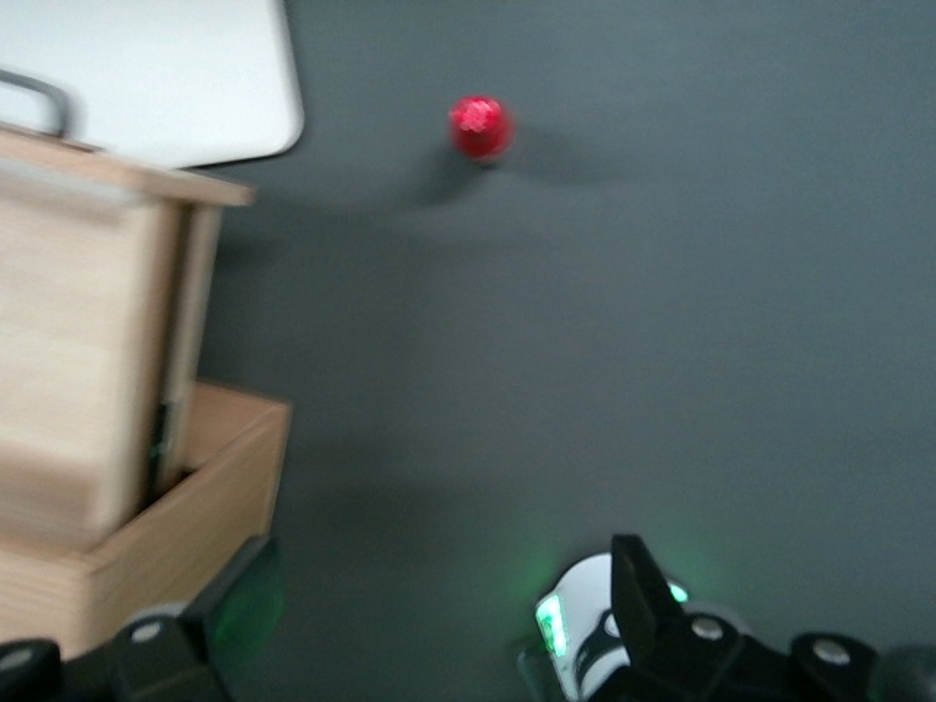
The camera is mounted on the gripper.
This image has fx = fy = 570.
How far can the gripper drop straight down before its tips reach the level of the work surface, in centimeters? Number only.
49.0
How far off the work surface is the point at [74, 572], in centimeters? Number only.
33.6
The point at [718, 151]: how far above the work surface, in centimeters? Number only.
0.0
